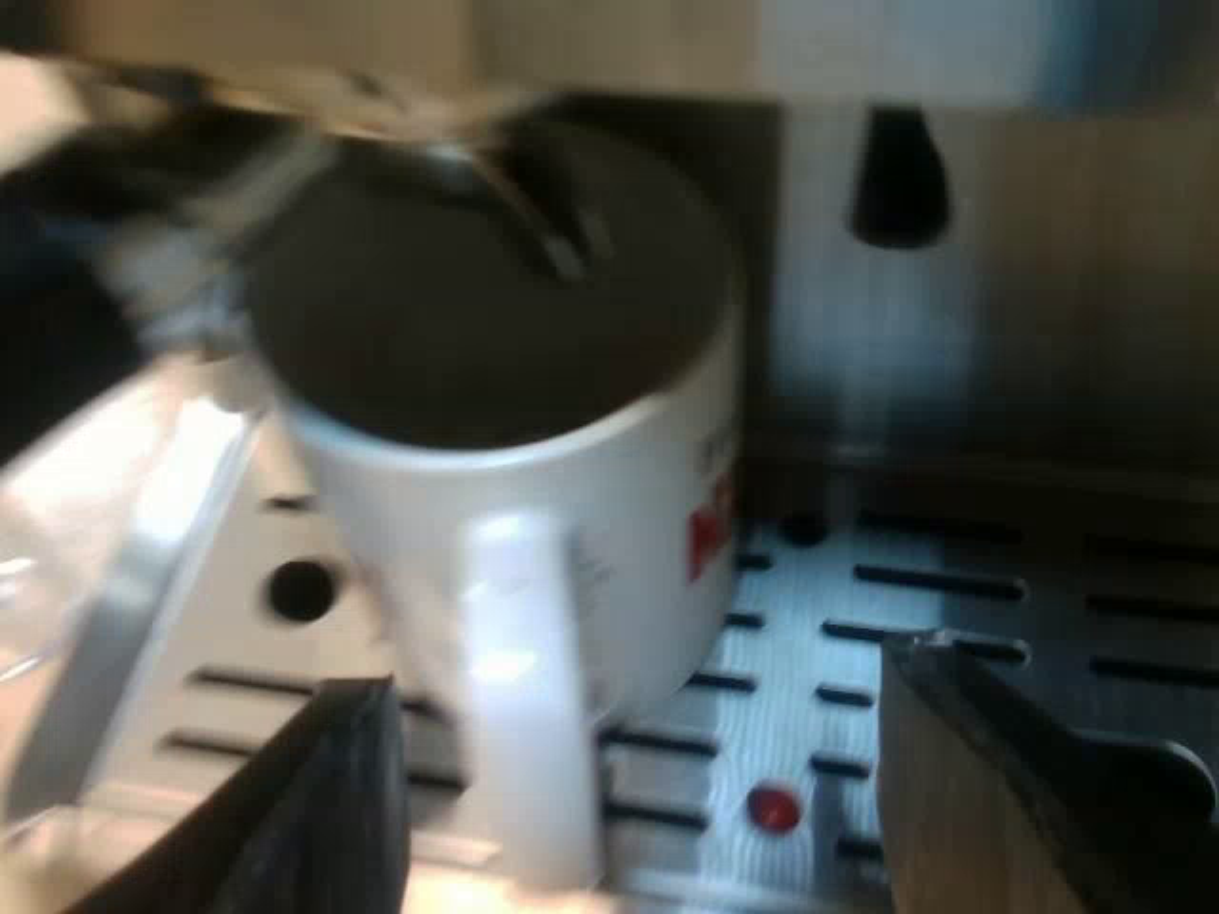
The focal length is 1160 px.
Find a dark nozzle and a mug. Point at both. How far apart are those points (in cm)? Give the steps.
Dark nozzle: at (896, 172), depth ≈ 15.1 cm
Mug: at (515, 457), depth ≈ 16.6 cm
Gap across the image ≈ 6.2 cm
Depth gap = 16.6 - 15.1 = 1.5 cm
Total distance = sqrt(gap across the image^2 + depth gap^2) = sqrt(6.2^2 + 1.5^2) = 6.4 cm
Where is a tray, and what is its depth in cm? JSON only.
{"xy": [991, 610], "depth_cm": 25.3}
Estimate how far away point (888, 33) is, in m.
0.08
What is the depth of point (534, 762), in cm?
17.0
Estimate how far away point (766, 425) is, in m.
0.27
